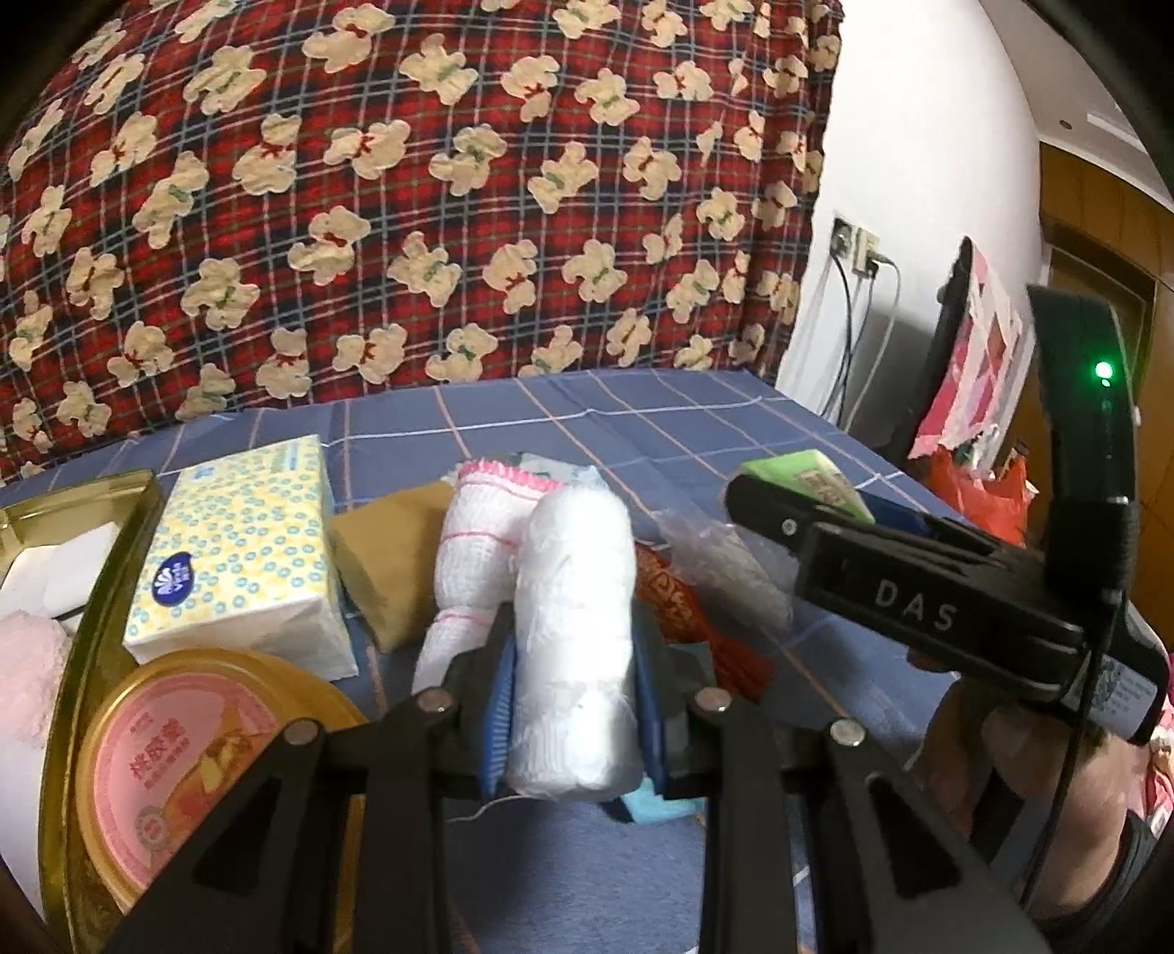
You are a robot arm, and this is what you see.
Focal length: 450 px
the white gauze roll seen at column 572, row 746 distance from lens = 0.08 meters
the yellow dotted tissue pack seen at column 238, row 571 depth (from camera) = 0.13 meters
